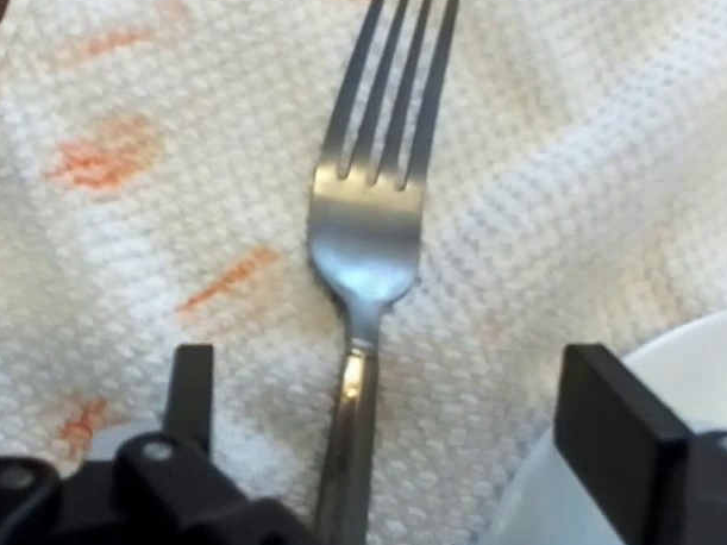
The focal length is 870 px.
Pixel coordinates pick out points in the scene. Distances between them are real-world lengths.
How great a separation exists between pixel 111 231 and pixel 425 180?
0.240 ft

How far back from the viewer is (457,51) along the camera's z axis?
21.6 cm

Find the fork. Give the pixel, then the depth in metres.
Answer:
(365, 242), 0.199 metres

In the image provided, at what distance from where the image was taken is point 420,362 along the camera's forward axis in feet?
0.655

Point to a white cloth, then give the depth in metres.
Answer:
(130,325), 0.184 metres

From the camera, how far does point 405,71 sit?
211mm

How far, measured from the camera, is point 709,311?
0.222 meters

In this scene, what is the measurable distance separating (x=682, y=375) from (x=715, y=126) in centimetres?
6.4

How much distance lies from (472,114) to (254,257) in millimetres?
64

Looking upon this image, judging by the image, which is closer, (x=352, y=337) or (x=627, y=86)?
(x=352, y=337)

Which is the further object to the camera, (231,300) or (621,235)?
(621,235)

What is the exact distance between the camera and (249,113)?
0.653 feet

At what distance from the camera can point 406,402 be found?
0.198m

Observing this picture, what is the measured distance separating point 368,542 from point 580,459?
0.052 meters

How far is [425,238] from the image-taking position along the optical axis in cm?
20.5

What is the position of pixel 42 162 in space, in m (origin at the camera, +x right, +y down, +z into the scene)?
(-0.070, -0.024, 0.183)

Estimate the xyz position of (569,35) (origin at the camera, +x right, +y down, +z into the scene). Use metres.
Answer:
(0.049, -0.058, 0.225)

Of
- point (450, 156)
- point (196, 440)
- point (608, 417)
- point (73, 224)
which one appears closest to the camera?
point (196, 440)

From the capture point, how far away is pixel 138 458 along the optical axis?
115 millimetres
